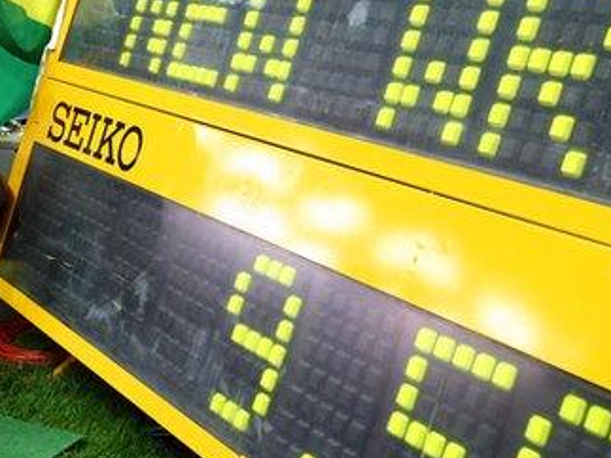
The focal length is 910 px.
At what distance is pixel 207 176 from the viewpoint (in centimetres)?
197

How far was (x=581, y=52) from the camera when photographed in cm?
138

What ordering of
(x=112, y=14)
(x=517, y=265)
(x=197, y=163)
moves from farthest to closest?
(x=112, y=14), (x=197, y=163), (x=517, y=265)

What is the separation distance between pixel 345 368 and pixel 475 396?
0.27 m

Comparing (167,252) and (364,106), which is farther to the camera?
(167,252)

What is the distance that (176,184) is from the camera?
2.05 metres

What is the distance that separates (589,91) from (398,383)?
0.54 meters

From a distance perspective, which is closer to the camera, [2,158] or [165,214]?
[165,214]

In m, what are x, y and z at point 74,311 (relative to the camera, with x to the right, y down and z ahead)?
(-0.58, 0.21, 2.26)

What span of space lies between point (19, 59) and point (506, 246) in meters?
2.00

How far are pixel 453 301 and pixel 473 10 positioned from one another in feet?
1.66

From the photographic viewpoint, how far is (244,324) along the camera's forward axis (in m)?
1.78

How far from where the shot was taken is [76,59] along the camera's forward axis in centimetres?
254

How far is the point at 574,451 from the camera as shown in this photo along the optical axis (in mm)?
1254

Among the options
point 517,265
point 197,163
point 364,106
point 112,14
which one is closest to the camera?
point 517,265

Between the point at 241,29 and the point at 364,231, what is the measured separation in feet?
2.17

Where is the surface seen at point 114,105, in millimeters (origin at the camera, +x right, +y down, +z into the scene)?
(-491, -318, 2324)

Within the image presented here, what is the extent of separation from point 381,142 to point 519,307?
1.41ft

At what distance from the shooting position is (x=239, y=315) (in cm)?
180

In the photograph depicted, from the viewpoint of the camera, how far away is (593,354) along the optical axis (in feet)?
4.10

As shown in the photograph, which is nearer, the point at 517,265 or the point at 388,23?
the point at 517,265

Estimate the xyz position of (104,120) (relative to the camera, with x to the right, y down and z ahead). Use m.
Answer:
(-0.52, -0.28, 2.34)

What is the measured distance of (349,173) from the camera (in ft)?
5.43
